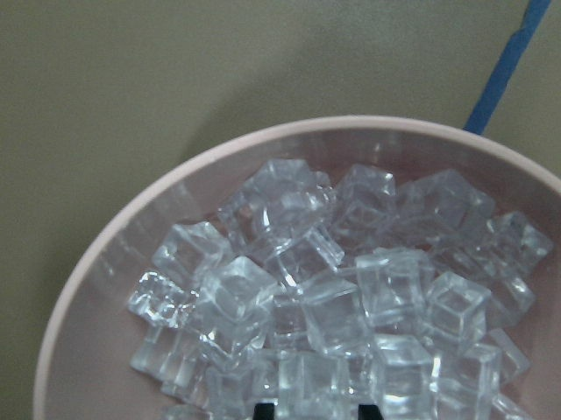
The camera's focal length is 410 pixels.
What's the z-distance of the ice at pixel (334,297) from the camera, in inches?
~6.3 inches
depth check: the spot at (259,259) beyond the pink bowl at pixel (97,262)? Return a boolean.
true
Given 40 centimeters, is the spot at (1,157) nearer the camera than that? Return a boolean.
true
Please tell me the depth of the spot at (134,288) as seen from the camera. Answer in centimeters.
~16.1 centimeters
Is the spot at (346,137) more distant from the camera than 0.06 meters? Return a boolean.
true
